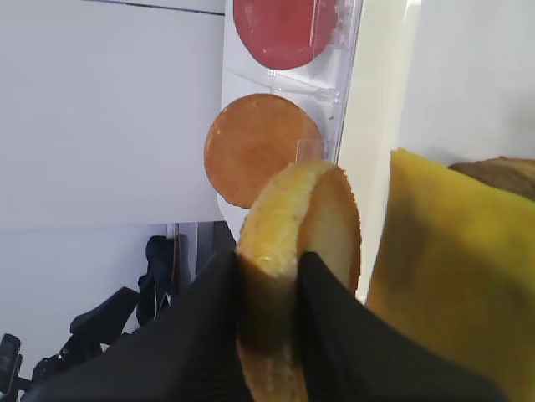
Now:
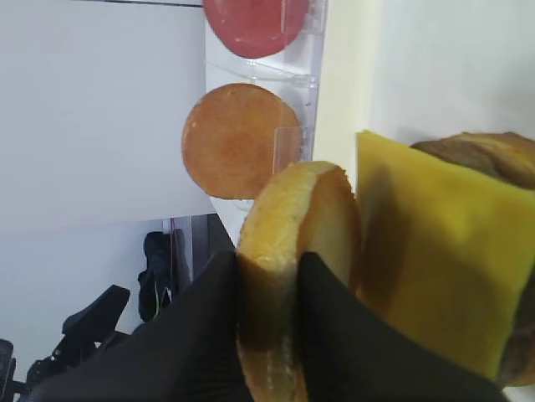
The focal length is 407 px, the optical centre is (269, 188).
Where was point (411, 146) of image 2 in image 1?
[449, 167]
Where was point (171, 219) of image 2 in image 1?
[176, 224]
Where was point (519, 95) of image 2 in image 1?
out of view
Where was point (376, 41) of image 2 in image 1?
[408, 60]
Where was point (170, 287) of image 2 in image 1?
[170, 292]
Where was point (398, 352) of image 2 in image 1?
on the gripper
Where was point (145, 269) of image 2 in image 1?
[145, 273]
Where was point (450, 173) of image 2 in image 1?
[494, 197]
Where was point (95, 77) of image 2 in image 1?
[114, 79]
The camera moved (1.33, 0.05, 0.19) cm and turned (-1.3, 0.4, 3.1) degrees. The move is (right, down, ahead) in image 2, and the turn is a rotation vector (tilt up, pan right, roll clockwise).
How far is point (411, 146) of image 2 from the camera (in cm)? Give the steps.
Match in image 1: (449, 167)
Lens distortion: small
With the camera's turn undone = (449, 167) rotated by (1.3, -0.4, -3.1) degrees = (444, 148)
Shift in x = 444 - 411 = 33 px
Pixels from centre = 444 - 269 = 175 px
Depth = (focal length * move right - pixels from centre * move ahead) / shift = (407 * 1.33 - 175 * 0.19) / 33 = (541.31 - 33.25) / 33 = 508.06 / 33 = 15.4 cm
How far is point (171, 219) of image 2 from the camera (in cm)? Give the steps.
Match in image 1: (176, 224)
Lens distortion: small
With the camera's turn undone = (176, 224) rotated by (1.3, -0.4, -3.1) degrees = (175, 220)
Shift in x = 175 - 171 = 4 px, too small to triangulate
Depth ~ 130.2 cm
